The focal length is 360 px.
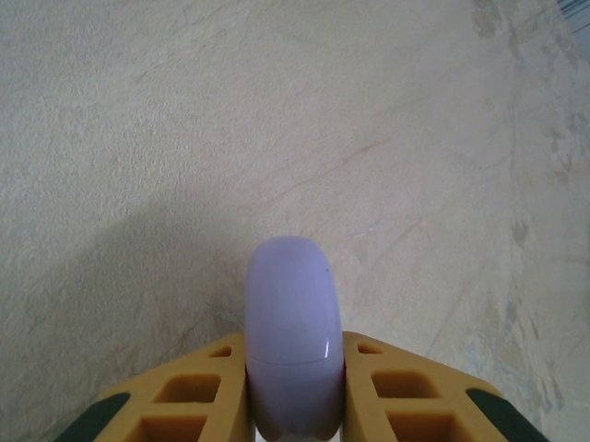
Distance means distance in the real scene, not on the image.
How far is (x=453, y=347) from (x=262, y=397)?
140mm

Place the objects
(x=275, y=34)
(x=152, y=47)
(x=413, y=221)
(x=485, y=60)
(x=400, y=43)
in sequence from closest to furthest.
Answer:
(x=152, y=47) < (x=275, y=34) < (x=413, y=221) < (x=400, y=43) < (x=485, y=60)

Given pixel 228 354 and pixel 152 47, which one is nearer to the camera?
pixel 228 354

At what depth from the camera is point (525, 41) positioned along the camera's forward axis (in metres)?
0.32

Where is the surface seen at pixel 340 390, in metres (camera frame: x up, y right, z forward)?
(-0.033, 0.009, 0.070)

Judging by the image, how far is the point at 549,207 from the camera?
271 millimetres

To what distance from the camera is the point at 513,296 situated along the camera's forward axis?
216 millimetres

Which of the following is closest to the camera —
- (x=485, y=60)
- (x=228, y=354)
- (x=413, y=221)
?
(x=228, y=354)

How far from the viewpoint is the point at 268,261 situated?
0.248ft

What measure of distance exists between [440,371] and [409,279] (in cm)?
10.6

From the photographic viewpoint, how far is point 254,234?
0.13 m

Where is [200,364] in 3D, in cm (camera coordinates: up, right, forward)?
(-2.8, -1.8, 7.1)

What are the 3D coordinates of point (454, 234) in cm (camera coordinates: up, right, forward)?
(-0.7, 8.8, 19.5)

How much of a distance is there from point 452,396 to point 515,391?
0.588 ft

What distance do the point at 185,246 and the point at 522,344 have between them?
20.4 centimetres

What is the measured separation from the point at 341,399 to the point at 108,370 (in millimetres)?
64

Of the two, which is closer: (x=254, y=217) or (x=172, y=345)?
(x=172, y=345)

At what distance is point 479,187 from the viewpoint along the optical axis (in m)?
0.22

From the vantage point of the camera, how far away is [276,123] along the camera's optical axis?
5.70 inches

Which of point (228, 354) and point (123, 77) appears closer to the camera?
point (228, 354)

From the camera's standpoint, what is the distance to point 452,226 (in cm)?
19.6

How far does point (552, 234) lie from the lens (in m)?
0.26

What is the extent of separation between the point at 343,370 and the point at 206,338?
56 millimetres
